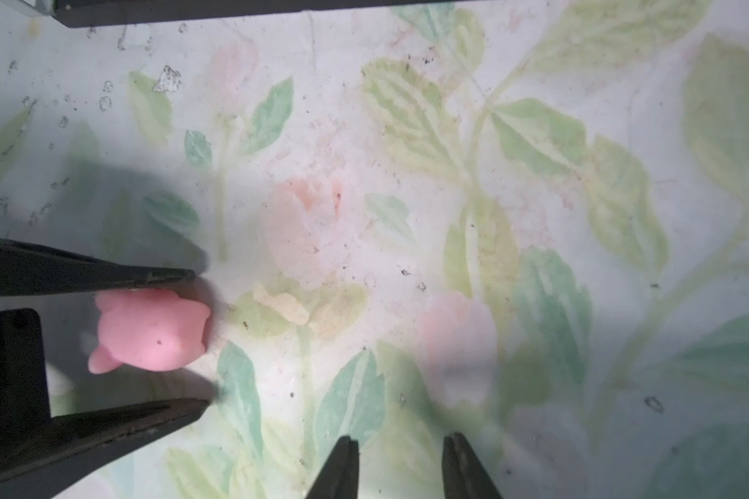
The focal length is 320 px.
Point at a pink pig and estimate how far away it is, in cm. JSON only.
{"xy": [151, 323], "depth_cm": 12.8}
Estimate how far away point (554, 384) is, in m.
0.110
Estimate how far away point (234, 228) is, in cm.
14.5
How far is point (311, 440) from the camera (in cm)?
13.2
